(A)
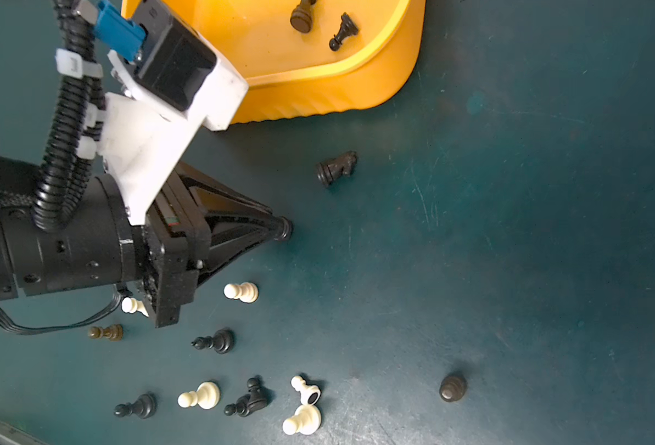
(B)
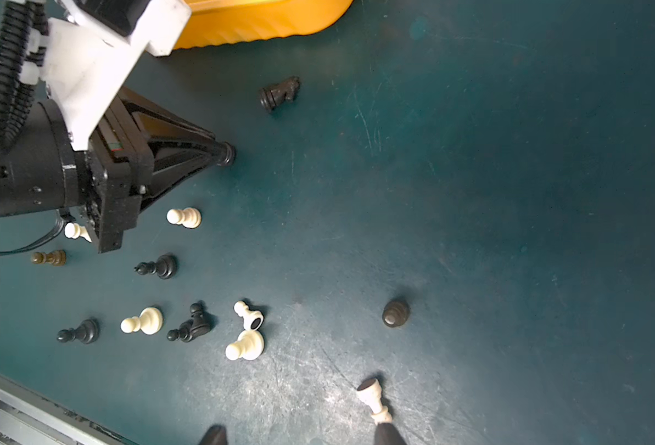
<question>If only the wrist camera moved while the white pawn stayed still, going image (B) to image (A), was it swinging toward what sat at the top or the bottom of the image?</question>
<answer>the top</answer>
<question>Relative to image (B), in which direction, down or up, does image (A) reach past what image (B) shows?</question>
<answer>up</answer>
